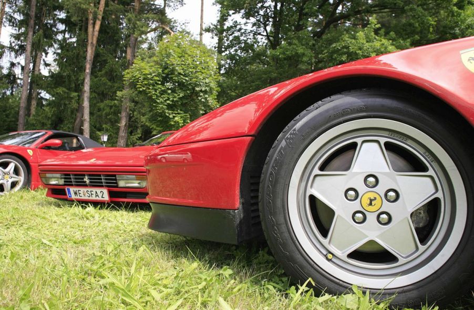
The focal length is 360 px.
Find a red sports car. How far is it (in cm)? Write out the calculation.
Pixel: (100, 174)
Opposite edges: (43, 183), (173, 131)
Size in pixels = sqrt((173 - 43)**2 + (183 - 131)**2) = 140 px
Actual size ~ 166.2 cm
Depth = focal length * actual size / size in pixels = 360 * 166.2 / 140 = 427.4 cm
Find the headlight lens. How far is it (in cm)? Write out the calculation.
Pixel: (131, 181)
Opposite edges: (116, 180), (146, 182)
Size in pixels = sqrt((146 - 116)**2 + (182 - 180)**2) = 30 px
Actual size ~ 33.7 cm
Depth = focal length * actual size / size in pixels = 360 * 33.7 / 30 = 404.4 cm
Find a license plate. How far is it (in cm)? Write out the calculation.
Pixel: (88, 194)
Opposite edges: (65, 192), (108, 195)
Size in pixels = sqrt((108 - 65)**2 + (195 - 192)**2) = 43 px
Actual size ~ 51.0 cm
Depth = focal length * actual size / size in pixels = 360 * 51.0 / 43 = 427.0 cm
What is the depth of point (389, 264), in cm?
200.3
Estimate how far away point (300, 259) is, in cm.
205.0
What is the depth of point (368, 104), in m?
2.023
